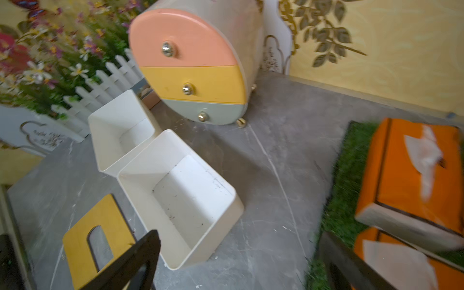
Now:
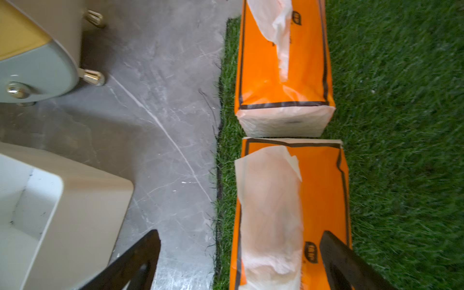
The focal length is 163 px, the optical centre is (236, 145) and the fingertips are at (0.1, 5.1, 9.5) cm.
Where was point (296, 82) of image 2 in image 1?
[436, 209]
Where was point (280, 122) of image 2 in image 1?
[404, 227]
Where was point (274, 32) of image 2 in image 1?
[422, 166]
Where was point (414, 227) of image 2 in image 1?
out of view
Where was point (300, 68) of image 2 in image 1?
[441, 200]
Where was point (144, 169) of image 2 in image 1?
[254, 201]
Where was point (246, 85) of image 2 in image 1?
[384, 188]
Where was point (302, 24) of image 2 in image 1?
[445, 168]
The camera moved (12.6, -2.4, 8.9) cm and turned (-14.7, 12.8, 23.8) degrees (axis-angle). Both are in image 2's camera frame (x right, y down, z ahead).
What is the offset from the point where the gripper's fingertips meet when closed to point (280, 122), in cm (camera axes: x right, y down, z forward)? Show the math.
Same point in image 1: (404, 227)
Lens distortion: small
Corrected for the turn = (404, 227) rotated by (14.7, -12.8, -23.8) degrees = (345, 120)
Shift in x = 345 - 280 = 65 px
Pixels from centre = 345 - 236 = 109 px
Depth = (focal length × move right - pixels from centre × move ahead) / shift = (163 × 12.6 - 109 × 8.9) / 65 = (2053.8 - 970.1) / 65 = 1083.7 / 65 = 16.7 cm
Right of the camera ≈ 4.5 cm
Down from the camera ≈ -2.1 cm
From the fingertips = (right, down, depth) - fingertips = (4.5, -2.1, 16.7) - (0.1, 5.1, 9.5) = (4.4, -7.2, 7.2) cm
Would closing now pinch that exact spot? no
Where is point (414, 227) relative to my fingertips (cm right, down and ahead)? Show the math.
Same point in image 1: out of view, so can't triangulate
Estimated depth ≈ 17.6 cm
Right of the camera ≈ 19.3 cm
Down from the camera ≈ 8.3 cm
From the fingertips = (right, down, depth) - fingertips = (19.3, 8.3, 17.6) - (0.1, 5.1, 9.5) = (19.2, 3.2, 8.1) cm
Would closing now pinch that exact spot? no
